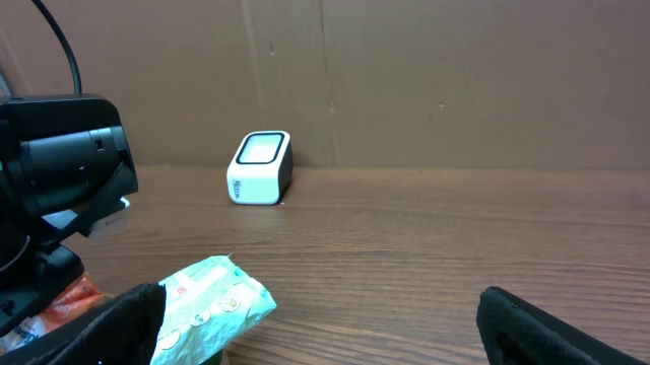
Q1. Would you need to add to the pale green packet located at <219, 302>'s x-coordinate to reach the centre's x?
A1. yes

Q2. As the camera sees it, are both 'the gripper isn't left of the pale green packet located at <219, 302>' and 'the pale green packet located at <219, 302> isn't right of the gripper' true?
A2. yes

